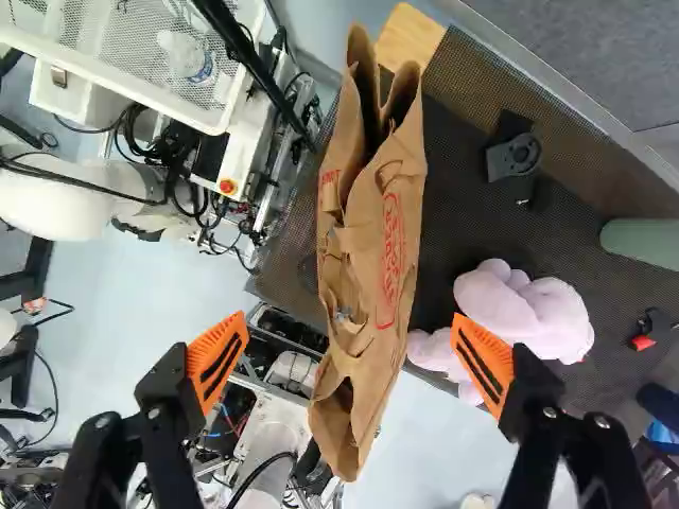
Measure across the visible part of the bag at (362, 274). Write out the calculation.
Actual size ≈ 36.1 cm
Endpoints: (344, 478), (378, 107)
Size in pixels = sqrt((378 - 344)^2 + (478 - 107)^2) = 373 px
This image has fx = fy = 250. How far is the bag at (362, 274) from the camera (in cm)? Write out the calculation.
Distance from the camera = focal length * actual size / size in pixels = 250 * 36.1 / 373 = 24.2 cm
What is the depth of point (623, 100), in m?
0.41
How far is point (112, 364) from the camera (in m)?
1.34
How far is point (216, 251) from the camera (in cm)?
78.2
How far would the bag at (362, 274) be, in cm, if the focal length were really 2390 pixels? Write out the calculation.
Distance from the camera = focal length * actual size / size in pixels = 2390 * 36.1 / 373 = 231.3 cm
